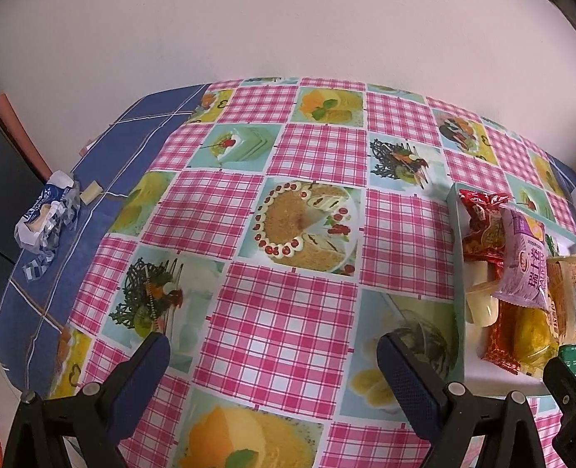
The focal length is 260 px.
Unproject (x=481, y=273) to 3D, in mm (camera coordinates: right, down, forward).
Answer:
(211, 35, 217)

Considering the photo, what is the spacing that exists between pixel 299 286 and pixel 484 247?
0.657 feet

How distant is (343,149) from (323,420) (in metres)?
0.315

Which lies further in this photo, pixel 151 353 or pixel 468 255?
pixel 468 255

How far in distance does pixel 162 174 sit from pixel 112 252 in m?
0.136

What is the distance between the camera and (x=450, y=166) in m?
0.311

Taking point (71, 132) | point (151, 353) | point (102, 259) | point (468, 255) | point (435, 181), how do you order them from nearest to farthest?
point (151, 353), point (468, 255), point (102, 259), point (435, 181), point (71, 132)

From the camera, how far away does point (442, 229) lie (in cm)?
25.4

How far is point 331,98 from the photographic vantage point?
40.5 centimetres

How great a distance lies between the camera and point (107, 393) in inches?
2.08

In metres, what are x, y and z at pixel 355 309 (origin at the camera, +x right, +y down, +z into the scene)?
(0.060, 0.065, 0.213)

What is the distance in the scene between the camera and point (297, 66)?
447 mm

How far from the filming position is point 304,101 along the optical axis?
0.406 metres

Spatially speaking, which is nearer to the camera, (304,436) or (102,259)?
(304,436)

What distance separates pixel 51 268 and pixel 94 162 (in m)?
0.243

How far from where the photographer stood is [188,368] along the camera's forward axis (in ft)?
0.622

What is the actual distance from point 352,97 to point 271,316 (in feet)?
1.288

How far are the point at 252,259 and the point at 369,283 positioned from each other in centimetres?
11.4

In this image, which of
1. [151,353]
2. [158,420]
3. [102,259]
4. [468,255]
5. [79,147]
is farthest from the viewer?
[79,147]

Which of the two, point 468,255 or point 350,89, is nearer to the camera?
point 468,255

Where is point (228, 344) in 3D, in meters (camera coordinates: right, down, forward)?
(-0.051, 0.094, 0.201)

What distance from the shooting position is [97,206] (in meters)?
0.318

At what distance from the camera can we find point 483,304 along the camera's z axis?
0.172 meters
